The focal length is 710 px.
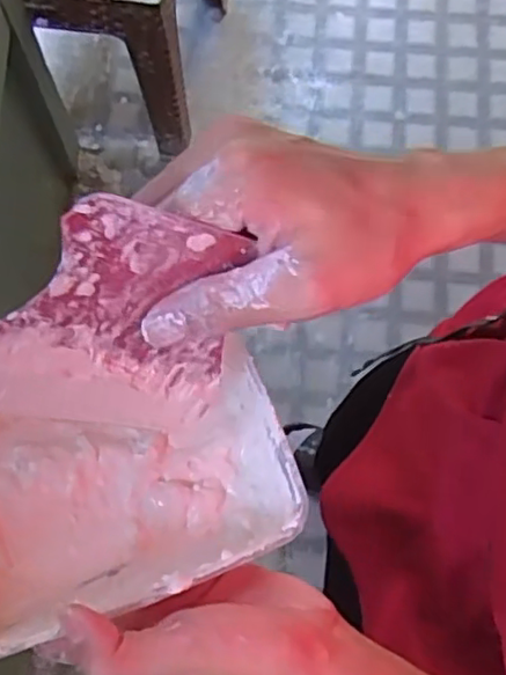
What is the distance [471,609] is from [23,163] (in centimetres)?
124.1

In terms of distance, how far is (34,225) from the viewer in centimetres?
144.6

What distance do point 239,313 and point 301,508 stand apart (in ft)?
0.368

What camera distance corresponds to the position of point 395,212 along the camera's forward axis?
0.273 m

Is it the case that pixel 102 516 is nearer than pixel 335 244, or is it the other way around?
pixel 335 244

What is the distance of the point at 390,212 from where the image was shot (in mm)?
272

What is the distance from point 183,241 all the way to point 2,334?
0.234 ft

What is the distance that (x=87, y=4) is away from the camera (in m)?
1.204

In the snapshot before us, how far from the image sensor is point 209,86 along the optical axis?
5.497 ft

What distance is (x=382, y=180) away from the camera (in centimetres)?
27.7

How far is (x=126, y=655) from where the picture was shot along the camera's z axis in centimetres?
27.0

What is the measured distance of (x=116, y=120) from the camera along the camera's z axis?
1.613 metres

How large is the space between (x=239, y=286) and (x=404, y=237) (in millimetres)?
68

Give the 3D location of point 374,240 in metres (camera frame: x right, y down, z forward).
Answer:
(0.045, -0.036, 0.268)

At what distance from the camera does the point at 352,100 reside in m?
1.695

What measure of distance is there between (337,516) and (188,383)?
0.786 ft

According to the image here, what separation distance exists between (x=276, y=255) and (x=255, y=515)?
0.152 metres

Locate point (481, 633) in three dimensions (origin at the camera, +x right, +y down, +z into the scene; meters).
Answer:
(0.124, 0.161, 0.383)

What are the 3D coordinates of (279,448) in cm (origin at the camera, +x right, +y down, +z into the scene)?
(1.2, 5.3, 33.8)
